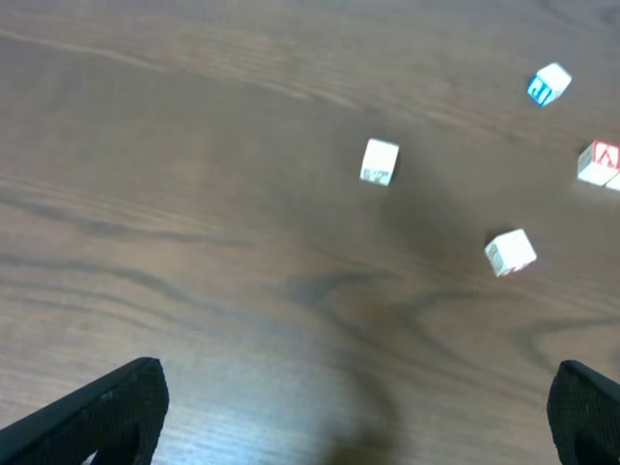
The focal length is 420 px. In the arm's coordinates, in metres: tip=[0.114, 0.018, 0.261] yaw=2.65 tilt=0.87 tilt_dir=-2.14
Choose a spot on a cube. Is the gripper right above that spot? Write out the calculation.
Cube: at (510, 252)
Where the gripper would land: (320, 407)
Gap right in the image ~ 0.167 m
Gap up in the image ~ 0.133 m
Image right, in the arm's axes = (cos(yaw), sin(yaw)) = (cos(2.65), sin(2.65)) = (-0.882, 0.472)
Image up, in the arm's axes = (-sin(yaw), cos(yaw)) = (-0.472, -0.882)
Move = gap right * image right + gap up * image up = 0.167 * (-0.882, 0.472) + 0.133 * (-0.472, -0.882) = (-0.210, -0.038) m
Target = tip + move = (0.114, 0.018) + (-0.210, -0.038) = (-0.096, -0.020) m
Distance to move = sqrt((-0.210)**2 + (-0.038)**2) = 0.213 m
Lined up (within 0.02 m)? 0.213 >= 0.02, so no
